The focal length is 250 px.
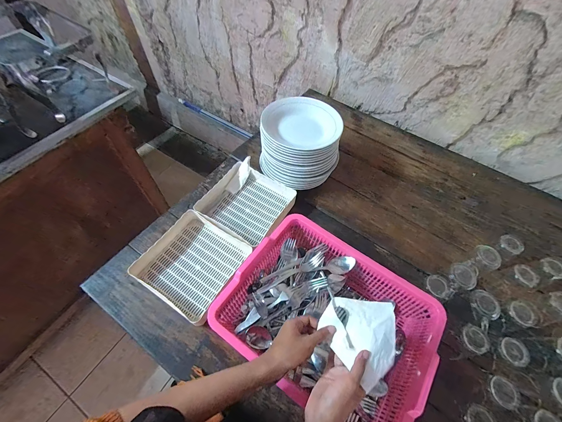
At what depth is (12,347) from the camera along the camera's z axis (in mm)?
973

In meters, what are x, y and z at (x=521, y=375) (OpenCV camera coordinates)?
(0.536, 0.367, 0.567)

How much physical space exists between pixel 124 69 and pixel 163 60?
492 millimetres

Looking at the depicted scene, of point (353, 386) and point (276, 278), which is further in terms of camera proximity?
point (276, 278)

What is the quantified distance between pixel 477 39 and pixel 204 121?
1505mm

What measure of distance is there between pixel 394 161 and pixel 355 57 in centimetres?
41.8

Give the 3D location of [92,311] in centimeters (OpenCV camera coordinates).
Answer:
(-86.5, 45.9, 116.7)

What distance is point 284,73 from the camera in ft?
3.906

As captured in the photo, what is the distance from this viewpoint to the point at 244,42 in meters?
1.180

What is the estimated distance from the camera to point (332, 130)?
69.7cm

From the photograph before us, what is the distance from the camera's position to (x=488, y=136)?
2.880 ft

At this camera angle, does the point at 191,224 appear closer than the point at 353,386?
No

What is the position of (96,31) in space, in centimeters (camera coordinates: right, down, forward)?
(-126.8, -123.3, 174.4)

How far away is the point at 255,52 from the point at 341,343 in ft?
4.124

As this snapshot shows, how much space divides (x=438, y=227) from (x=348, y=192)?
283 mm

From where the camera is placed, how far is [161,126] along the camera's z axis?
74.48 inches

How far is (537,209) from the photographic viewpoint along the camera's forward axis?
2.638ft

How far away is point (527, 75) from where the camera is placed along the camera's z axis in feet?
2.295

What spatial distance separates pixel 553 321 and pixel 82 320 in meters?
1.634

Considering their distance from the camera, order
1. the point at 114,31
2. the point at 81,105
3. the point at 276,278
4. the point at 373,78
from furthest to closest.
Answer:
the point at 114,31 → the point at 373,78 → the point at 81,105 → the point at 276,278

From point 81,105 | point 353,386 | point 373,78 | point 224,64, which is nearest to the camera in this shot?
point 353,386

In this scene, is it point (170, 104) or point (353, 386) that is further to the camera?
point (170, 104)

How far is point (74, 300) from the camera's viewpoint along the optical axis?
1.116 metres
